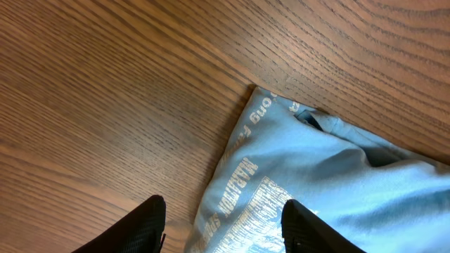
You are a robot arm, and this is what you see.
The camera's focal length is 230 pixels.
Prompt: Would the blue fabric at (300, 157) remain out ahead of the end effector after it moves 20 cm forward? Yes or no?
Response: no

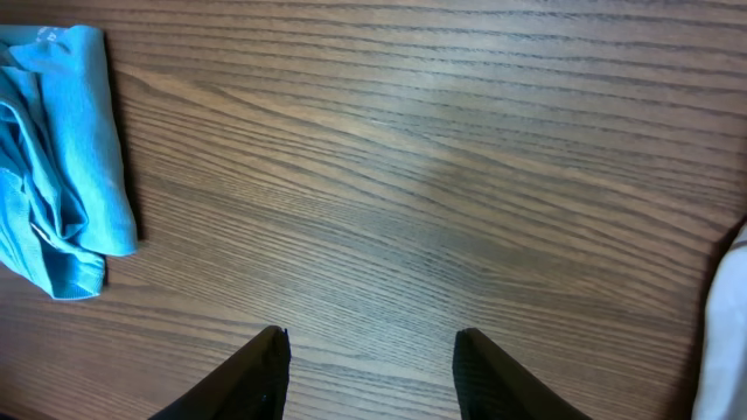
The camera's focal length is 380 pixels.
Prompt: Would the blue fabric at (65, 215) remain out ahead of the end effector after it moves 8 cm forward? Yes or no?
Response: yes

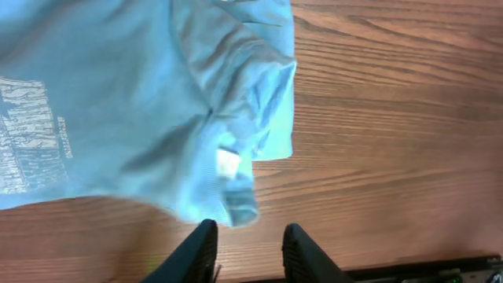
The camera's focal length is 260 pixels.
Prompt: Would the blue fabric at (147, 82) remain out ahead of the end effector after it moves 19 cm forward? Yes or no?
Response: no

